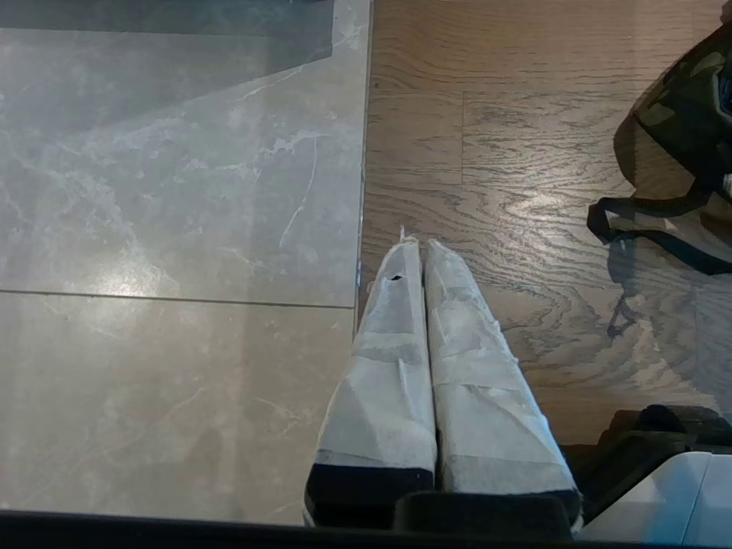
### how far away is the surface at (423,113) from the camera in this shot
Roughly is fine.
653 mm

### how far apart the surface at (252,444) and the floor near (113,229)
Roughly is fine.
331 mm

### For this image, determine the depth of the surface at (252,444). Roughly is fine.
609 mm

